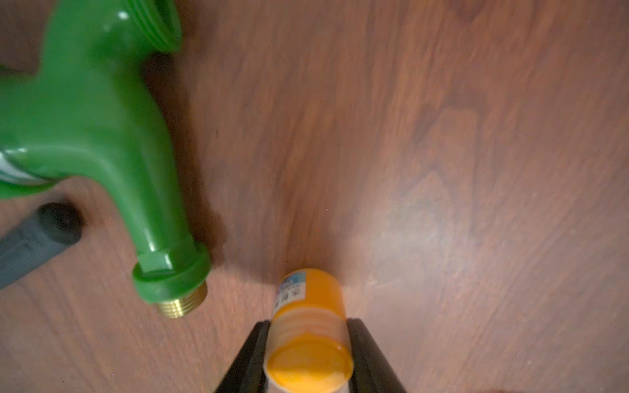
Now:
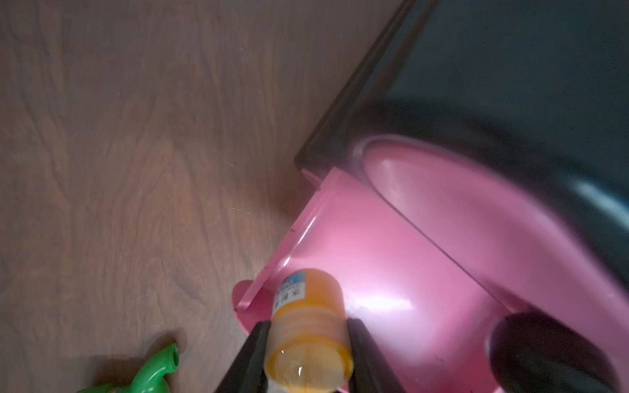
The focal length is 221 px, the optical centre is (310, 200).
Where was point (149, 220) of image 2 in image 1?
out of view
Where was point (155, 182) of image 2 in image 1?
out of view
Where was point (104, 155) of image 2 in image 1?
out of view
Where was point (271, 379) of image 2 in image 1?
moved
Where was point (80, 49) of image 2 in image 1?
out of view
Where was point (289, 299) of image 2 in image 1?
moved
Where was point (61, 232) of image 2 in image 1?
out of view
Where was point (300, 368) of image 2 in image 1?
moved
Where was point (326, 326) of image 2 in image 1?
moved
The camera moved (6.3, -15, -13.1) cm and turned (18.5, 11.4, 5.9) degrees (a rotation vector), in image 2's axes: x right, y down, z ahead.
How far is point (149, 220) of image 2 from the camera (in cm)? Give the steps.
Same point in image 1: out of view, so can't triangulate
Estimated depth ≈ 18.9 cm
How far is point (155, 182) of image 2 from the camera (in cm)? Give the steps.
Same point in image 1: out of view, so can't triangulate
Estimated depth ≈ 18.7 cm
